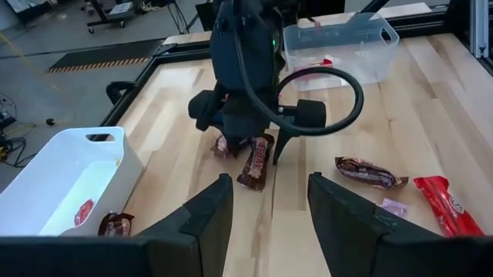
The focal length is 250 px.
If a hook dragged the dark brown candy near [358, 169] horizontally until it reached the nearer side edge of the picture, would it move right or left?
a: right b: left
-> a: right
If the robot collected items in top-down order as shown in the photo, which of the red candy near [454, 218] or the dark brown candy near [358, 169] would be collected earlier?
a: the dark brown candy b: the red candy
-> a: the dark brown candy
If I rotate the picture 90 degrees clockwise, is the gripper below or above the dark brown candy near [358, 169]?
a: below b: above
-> b: above
